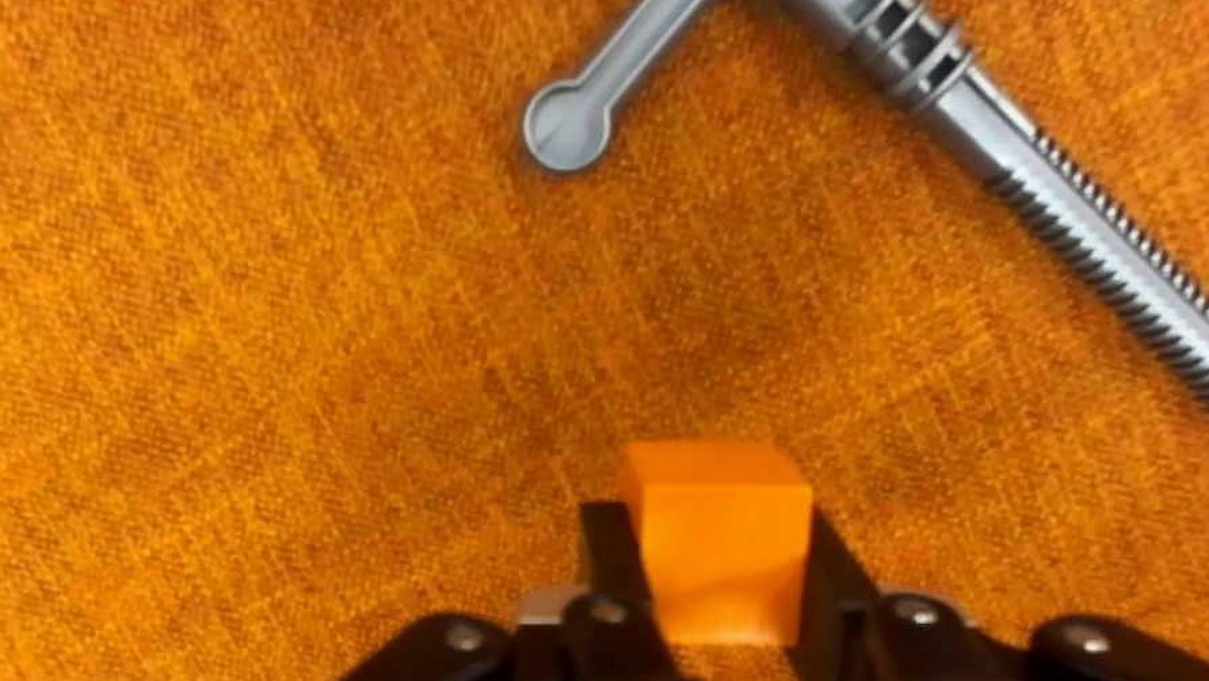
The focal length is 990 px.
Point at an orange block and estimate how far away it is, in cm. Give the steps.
Pixel: (720, 495)
Endpoints: (715, 644), (718, 442)
Apparent size = √((718 − 715)² + (644 − 442)²) = 202 px
Physical size ≈ 3.3 cm
Distance from the camera = focal length × physical size / apparent size = 990 × 3.3 / 202 = 16.2 cm
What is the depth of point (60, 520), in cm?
19.8
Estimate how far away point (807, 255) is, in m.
0.19
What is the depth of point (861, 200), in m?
0.18
